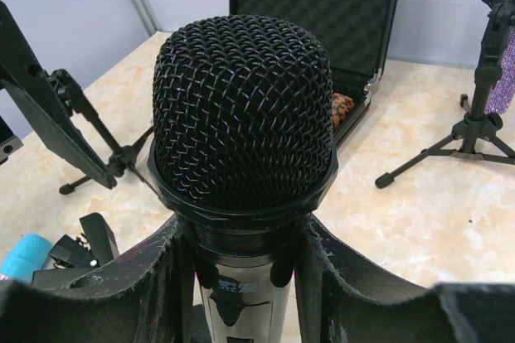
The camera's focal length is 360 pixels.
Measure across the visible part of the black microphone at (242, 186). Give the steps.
Actual size ≈ 4.3 cm
Opposite edges: (157, 186), (328, 186)
Size in the image = 328 - 157 = 171 px
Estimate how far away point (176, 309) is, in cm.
8.5
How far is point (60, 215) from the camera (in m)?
0.557
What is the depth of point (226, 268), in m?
0.106
